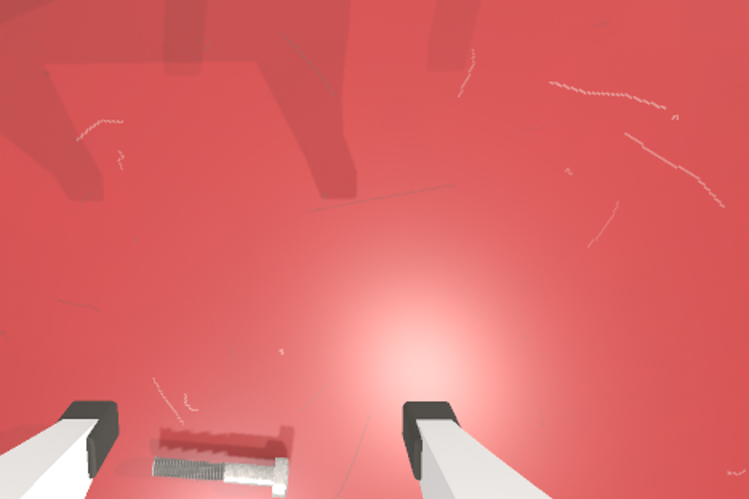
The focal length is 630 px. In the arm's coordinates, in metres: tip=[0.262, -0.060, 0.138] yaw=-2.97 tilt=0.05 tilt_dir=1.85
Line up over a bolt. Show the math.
Bolt: pixel (228, 472)
Spot straight below the gripper: (274, 305)
Gap right in the image ≈ -0.015 m
Gap up in the image ≈ -0.051 m
Image right, in the arm's axes = (cos(yaw), sin(yaw)) = (cos(-2.97), sin(-2.97)) = (-0.985, -0.171)
Image up, in the arm's axes = (-sin(yaw), cos(yaw)) = (0.171, -0.985)
Move = gap right × image right + gap up × image up = -0.015 × (-0.985, -0.171) + (-0.051) × (0.171, -0.985) = (0.006, 0.053) m
Target = tip + move = (0.262, -0.060) + (0.006, 0.053) = (0.268, -0.007) m
Length of the move = √(0.006² + 0.053²) = 0.053 m
Lined up to begin with (within 0.02 m)? 0.053 ≥ 0.02, so no
